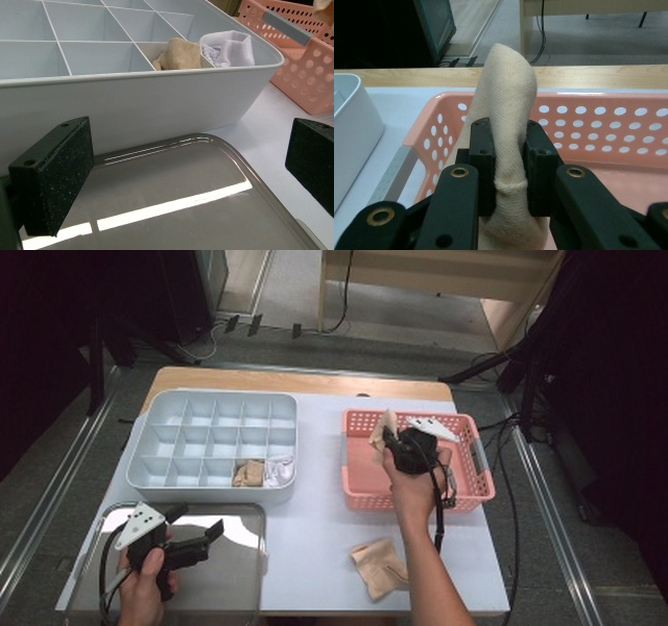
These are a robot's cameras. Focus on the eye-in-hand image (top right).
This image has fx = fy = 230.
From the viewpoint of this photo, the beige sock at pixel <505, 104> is 0.081 m away.
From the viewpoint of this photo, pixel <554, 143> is 0.230 m away.
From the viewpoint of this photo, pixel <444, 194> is 0.058 m away.
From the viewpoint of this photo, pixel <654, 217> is 0.055 m away.
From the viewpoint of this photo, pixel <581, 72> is 0.380 m away.
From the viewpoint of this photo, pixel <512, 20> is 2.138 m away.
